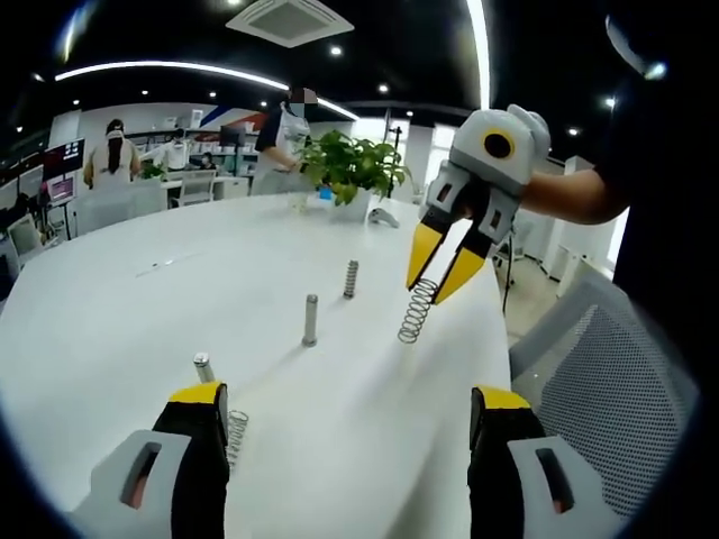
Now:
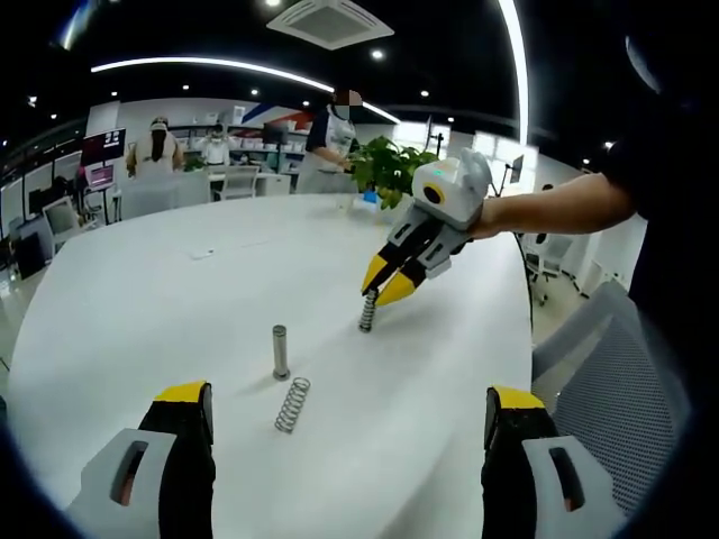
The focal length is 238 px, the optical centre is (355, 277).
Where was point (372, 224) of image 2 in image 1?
[329, 221]
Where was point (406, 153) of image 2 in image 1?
[360, 146]
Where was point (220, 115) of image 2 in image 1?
[178, 119]
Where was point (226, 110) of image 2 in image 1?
[184, 114]
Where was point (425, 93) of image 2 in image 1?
[383, 88]
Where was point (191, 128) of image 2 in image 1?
[150, 134]
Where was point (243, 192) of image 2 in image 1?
[200, 197]
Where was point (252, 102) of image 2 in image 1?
[210, 105]
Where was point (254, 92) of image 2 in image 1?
[212, 95]
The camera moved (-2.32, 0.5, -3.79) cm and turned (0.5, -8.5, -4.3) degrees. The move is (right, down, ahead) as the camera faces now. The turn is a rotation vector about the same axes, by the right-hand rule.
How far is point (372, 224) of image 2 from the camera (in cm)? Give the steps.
Match in image 1: (329, 221)
Lens distortion: small
With the camera's turn undone = (329, 221) rotated by (-0.5, 8.5, 4.3) degrees = (369, 223)
Disparity in x = 369 - 372 = -3 px, too small to triangulate
Depth ~ 82.5 cm
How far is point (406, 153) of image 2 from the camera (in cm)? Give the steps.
Match in image 1: (360, 146)
Lens distortion: too large to triangulate
Depth ~ 77.8 cm
